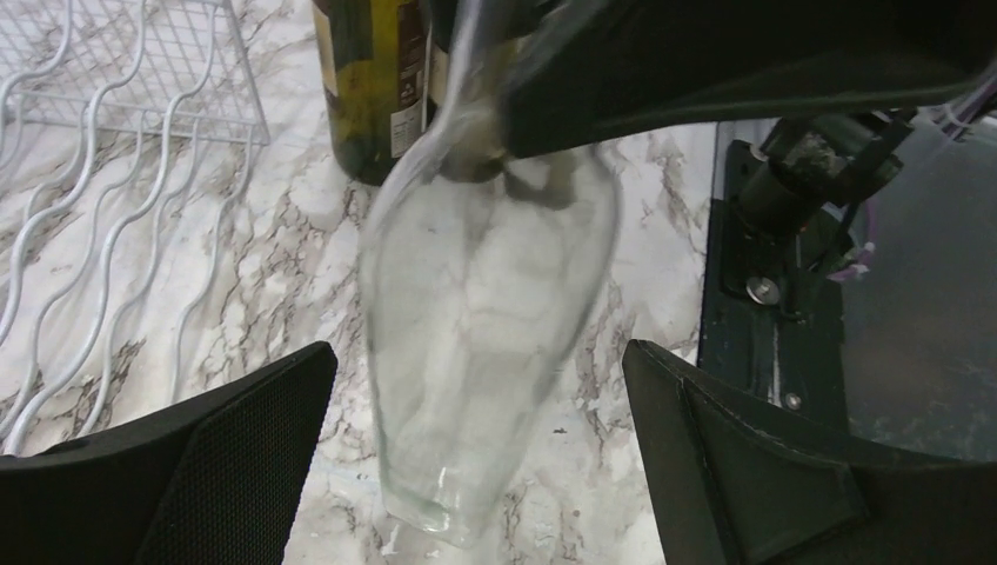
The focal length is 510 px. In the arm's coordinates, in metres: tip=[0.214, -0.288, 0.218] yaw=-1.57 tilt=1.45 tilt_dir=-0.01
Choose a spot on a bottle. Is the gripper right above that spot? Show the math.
Bottle: at (368, 30)
Going straight down, the gripper lands at: (478, 353)
Error right in the picture ≈ -0.068 m
Error up in the picture ≈ 0.240 m
Picture right, in the arm's axes = (cos(yaw), sin(yaw)) = (cos(-1.57), sin(-1.57)) = (0.001, -1.000)
Picture up, in the arm's axes = (-sin(yaw), cos(yaw)) = (1.000, 0.001)
Move = error right × picture right + error up × picture up = -0.068 × (0.001, -1.000) + 0.240 × (1.000, 0.001) = (0.240, 0.068) m
Target = tip + move = (0.214, -0.288) + (0.240, 0.068) = (0.454, -0.220) m
Length of the move = √(0.240² + 0.068²) = 0.249 m
Lined up (within 0.02 m)? 0.249 ≥ 0.02, so no
